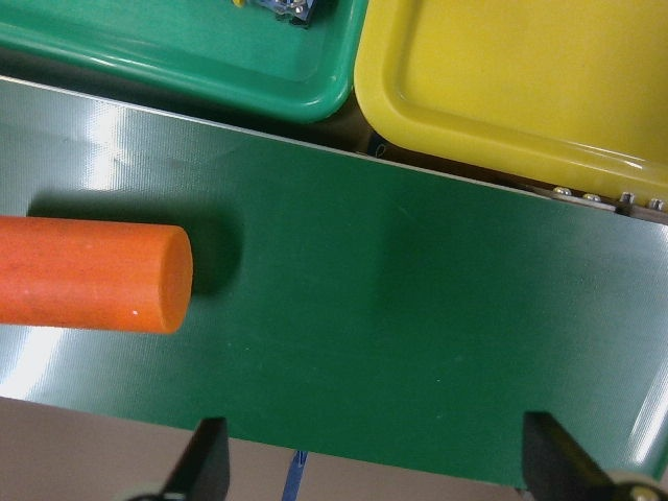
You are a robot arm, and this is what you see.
Operator: How far is it, along the gripper's heading, from the fingertips to the orange cylinder?
Robot: 2.5 cm.
Operator: For the green tray seen at (219, 52), what's the left/right correction for the gripper?
Robot: Left: 7.5 cm.
Operator: Sideways adjustment for the orange cylinder?
Robot: Left: 11.0 cm.
Operator: Question for the scene: gripper goes 5 cm ahead in its facing direction — is the green tray seen at (219, 52) still beyond it?
Robot: Yes.
